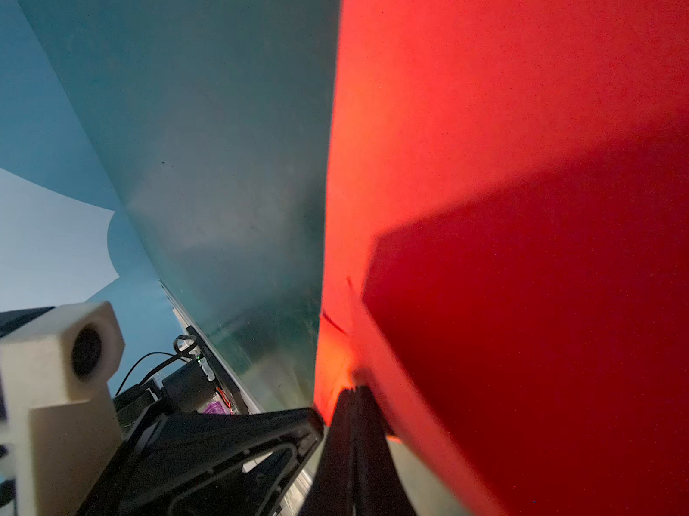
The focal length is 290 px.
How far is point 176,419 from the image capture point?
0.466ft

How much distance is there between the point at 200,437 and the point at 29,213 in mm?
620

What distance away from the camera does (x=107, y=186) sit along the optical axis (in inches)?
21.89

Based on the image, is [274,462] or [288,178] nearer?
[288,178]

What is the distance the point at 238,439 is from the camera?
5.16 inches

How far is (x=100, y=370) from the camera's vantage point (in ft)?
0.41

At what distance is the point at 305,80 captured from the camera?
5.2 centimetres

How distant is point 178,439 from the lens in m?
0.13

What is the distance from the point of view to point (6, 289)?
1.676ft

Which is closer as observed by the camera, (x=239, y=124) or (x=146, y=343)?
(x=239, y=124)

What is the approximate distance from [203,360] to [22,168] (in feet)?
1.41

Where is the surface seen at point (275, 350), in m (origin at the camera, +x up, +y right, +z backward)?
(-0.048, -0.038, -0.164)

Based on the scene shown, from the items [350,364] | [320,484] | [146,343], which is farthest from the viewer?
[146,343]

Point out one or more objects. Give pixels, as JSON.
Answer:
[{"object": "paper plane", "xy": [560, 201]}]

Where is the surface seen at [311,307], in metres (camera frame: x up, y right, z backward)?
(-0.016, -0.011, -0.102)

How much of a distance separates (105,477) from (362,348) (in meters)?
0.13

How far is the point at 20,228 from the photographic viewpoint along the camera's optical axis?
499 mm

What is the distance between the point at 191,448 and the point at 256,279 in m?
0.07
